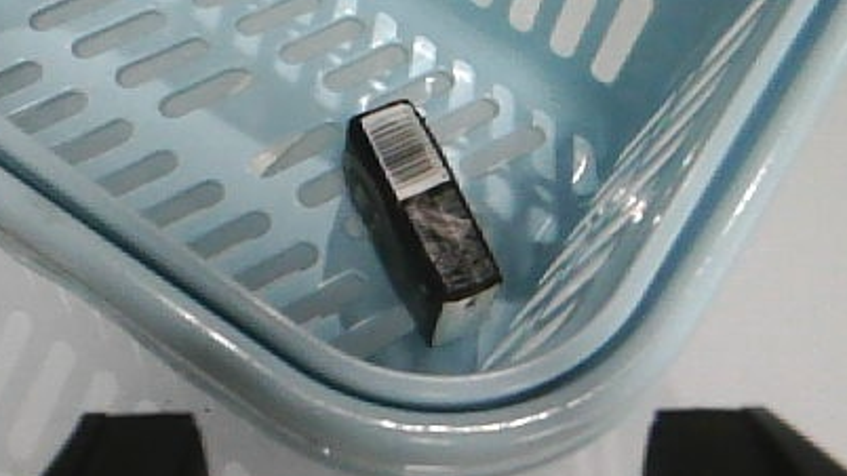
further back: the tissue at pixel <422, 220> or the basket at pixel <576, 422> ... tissue
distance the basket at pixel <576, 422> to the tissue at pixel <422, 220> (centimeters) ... 15
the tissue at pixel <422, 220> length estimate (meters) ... 0.08
